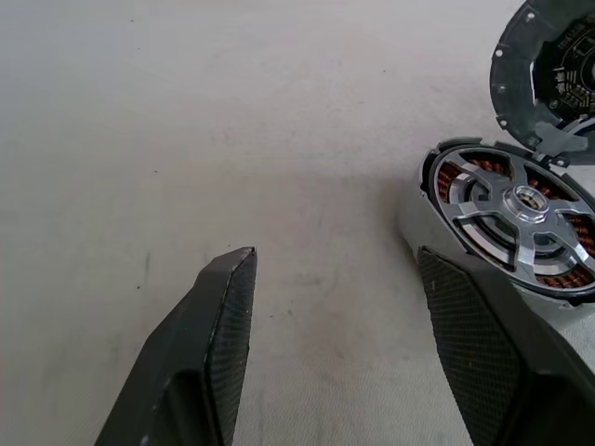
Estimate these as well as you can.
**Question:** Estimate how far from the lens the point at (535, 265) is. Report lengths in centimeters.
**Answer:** 14.0

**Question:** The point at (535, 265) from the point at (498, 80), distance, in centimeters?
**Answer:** 9.6

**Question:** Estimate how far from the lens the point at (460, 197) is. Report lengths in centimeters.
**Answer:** 15.7

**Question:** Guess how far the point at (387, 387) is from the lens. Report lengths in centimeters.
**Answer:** 13.1

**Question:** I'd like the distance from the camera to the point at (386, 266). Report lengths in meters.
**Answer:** 0.167

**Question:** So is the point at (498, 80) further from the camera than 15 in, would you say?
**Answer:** no

